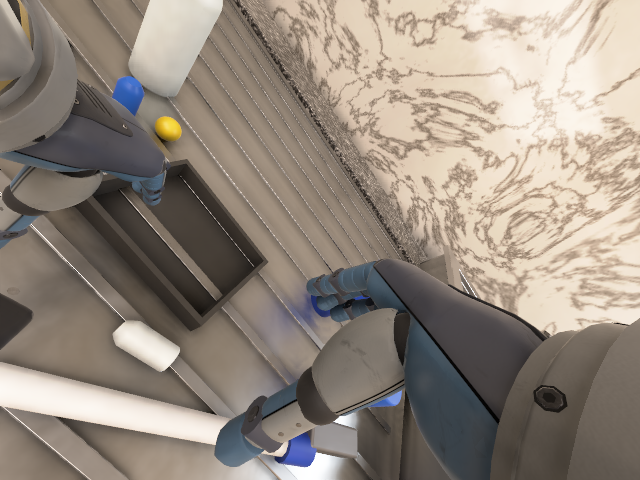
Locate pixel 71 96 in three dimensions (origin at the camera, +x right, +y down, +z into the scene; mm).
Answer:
(-89, -51, 85)

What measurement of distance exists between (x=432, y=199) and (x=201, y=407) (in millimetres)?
1016

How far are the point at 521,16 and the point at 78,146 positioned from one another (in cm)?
108.8

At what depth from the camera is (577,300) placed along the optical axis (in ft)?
3.16

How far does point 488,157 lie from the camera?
0.86 meters

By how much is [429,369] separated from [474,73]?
3.406 feet

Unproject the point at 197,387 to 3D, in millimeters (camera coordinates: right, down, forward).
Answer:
(-124, 149, 239)

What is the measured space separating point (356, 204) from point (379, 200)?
0.621 feet

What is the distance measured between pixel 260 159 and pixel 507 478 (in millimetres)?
522

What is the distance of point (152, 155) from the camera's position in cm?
15.0

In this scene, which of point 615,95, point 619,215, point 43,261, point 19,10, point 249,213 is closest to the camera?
point 19,10

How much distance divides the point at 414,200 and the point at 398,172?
0.459 feet

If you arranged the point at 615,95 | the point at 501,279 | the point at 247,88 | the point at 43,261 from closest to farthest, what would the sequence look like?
the point at 43,261 < the point at 247,88 < the point at 615,95 < the point at 501,279

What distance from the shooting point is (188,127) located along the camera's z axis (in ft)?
1.26

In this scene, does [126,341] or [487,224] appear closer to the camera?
[126,341]

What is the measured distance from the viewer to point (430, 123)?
2.881 feet

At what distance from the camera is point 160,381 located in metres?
0.23

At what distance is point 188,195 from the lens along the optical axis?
32.8 centimetres

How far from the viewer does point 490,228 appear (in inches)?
37.83

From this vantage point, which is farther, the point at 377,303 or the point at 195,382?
the point at 195,382

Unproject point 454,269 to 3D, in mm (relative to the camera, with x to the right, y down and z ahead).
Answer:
(457, 100, 802)

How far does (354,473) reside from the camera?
34.0 centimetres

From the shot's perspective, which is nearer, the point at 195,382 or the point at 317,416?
the point at 317,416
